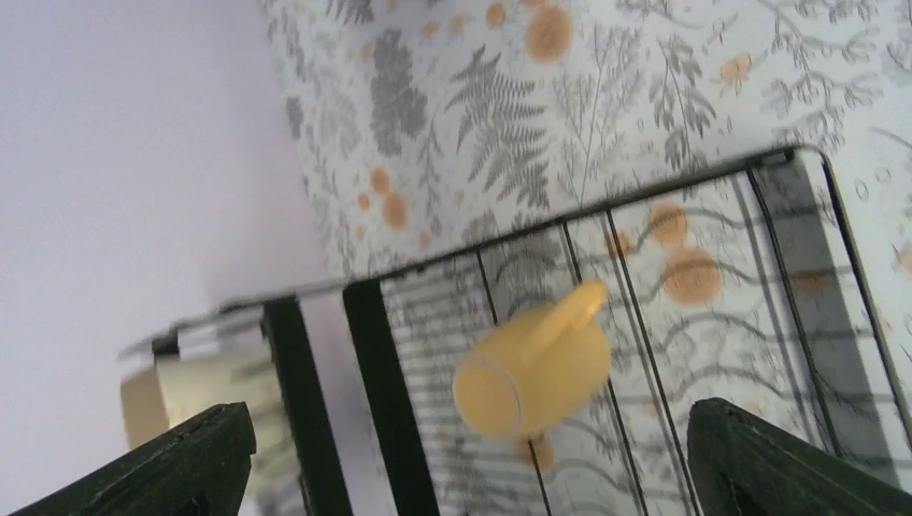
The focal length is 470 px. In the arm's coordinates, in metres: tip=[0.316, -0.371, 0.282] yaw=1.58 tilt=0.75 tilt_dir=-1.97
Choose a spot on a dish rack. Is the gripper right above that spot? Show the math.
Dish rack: at (720, 252)
Spot straight below the gripper: (742, 253)
Error right in the image ≈ -0.014 m
Error up in the image ≈ 0.000 m
Image right, in the arm's axes = (cos(yaw), sin(yaw)) = (cos(1.58), sin(1.58)) = (-0.009, 1.000)
Image up, in the arm's axes = (-sin(yaw), cos(yaw)) = (-1.000, -0.009)
Move = error right × image right + error up × image up = -0.014 × (-0.009, 1.000) + 0.000 × (-1.000, -0.009) = (0.000, -0.014) m
Goal = tip + move = (0.316, -0.371) + (0.000, -0.014) = (0.316, -0.385) m
Distance to move = √(0.000² + (-0.014)²) = 0.014 m
Lined up (within 0.02 m)? 0.014 < 0.02, so yes
